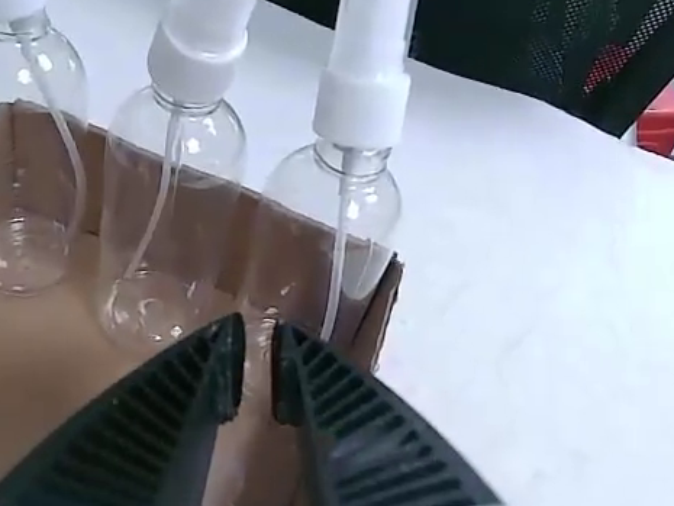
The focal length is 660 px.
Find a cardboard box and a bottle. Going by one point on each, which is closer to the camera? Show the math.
Cardboard box: pixel (25, 380), depth ≈ 22.4 cm
Bottle: pixel (177, 141), depth ≈ 18.1 cm
Comparison: 18.1 < 22.4
Closer: bottle
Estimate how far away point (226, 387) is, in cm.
12.2
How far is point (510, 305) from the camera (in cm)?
29.7
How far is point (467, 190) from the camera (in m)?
0.35
